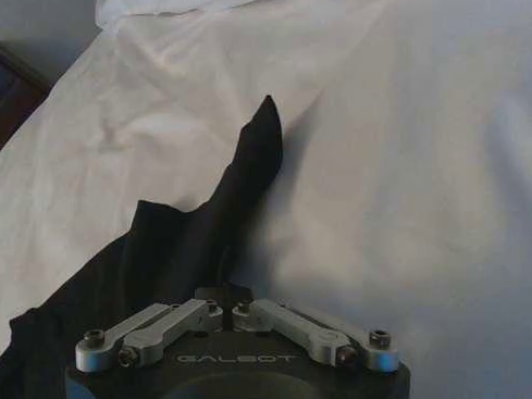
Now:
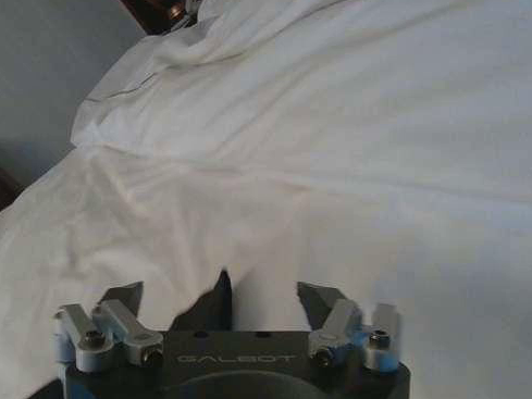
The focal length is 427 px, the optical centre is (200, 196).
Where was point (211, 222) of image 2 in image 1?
[261, 59]
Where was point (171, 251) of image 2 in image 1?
[216, 102]
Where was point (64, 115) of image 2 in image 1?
[88, 4]
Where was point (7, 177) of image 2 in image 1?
[42, 80]
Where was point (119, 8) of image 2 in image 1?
out of view
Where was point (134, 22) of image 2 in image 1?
out of view
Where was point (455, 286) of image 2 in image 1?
out of view
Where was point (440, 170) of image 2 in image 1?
out of view
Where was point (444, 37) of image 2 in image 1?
out of view
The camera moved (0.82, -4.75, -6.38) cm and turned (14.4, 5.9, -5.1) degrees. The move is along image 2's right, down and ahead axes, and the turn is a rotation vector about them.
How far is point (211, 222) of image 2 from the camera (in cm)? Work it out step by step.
Match in image 1: (261, 59)
Lens distortion: small
Corrected for the turn = (261, 59) rotated by (-14.4, -5.9, 5.1) degrees = (221, 175)
Disparity in y = 175 − 222 = -47 px
Pixels from centre = 175 − 196 = -21 px
Depth = (focal length × move down − pixels from centre × move ahead) ÷ disparity = (427 × (-4.75) − (-21) × (-6.38)) ÷ (-47) = (-2028.25 − 133.98) ÷ (-47) = -2162.23 ÷ (-47) = 46.0 cm
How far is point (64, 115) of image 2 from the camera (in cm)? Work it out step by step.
Match in image 1: (88, 4)
Lens distortion: small
Corrected for the turn = (88, 4) rotated by (-14.4, -5.9, 5.1) degrees = (63, 108)
Disparity in y = 108 − 115 = -7 px, too small to triangulate
Depth by eye ≈ 325.0 cm
